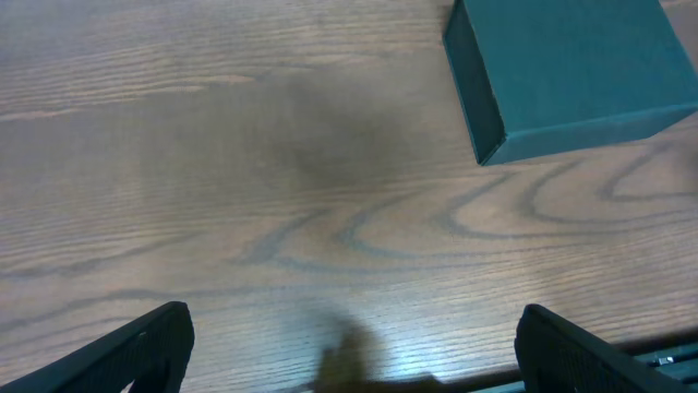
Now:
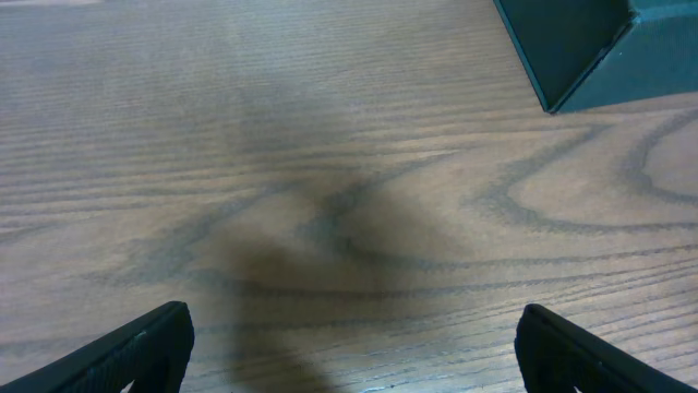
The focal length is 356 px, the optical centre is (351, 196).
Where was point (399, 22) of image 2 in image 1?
[392, 101]
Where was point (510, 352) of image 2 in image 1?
[441, 301]
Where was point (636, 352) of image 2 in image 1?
[506, 302]
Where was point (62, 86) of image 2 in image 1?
[192, 148]
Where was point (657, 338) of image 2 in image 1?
[519, 295]
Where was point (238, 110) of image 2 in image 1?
[295, 164]
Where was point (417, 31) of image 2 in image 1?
[403, 107]
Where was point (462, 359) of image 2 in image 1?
[416, 304]
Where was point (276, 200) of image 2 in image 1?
[320, 219]
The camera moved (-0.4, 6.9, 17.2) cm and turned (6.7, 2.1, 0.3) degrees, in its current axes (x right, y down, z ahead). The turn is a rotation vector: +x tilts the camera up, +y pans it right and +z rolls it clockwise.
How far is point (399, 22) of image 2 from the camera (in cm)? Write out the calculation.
Same point in image 1: (392, 101)
Lens distortion: small
Corrected for the turn = (392, 101) rotated by (-6.7, -2.1, -0.3) degrees = (378, 145)
Shift in y = 145 - 22 = 123 px
Pixels from centre = 145 - 196 = -51 px
Depth = (focal length * move down - pixels from centre * move ahead) / shift = (356 * 6.9 - (-51) * 17.2) / 123 = (2456.4 - (-877.2)) / 123 = 3333.6 / 123 = 27.1 cm
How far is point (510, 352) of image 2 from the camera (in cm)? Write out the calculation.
Same point in image 1: (441, 301)
Lens distortion: small
Corrected for the turn = (441, 301) rotated by (-6.7, -2.1, -0.3) degrees = (431, 346)
Shift in x = 431 - 510 = -79 px
Pixels from centre = 431 - 351 = 80 px
Depth = (focal length * move right - pixels from centre * move ahead) / shift = (356 * (-0.4) - 80 * 17.2) / (-79) = (-142.4 - 1376) / (-79) = -1518.4 / (-79) = 19.2 cm
